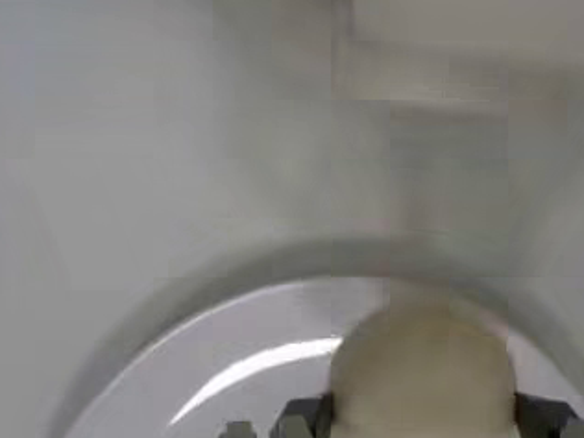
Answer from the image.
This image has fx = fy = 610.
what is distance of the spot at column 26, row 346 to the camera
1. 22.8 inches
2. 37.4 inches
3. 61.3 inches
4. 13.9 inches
4.

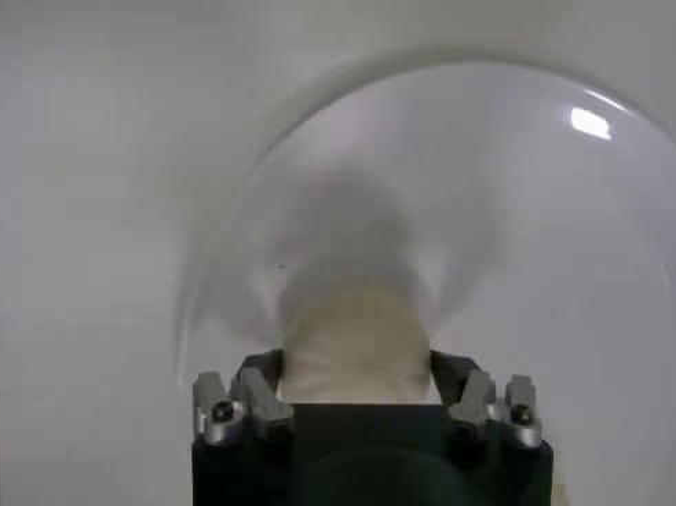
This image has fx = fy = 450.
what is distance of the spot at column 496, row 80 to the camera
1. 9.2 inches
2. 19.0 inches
1.

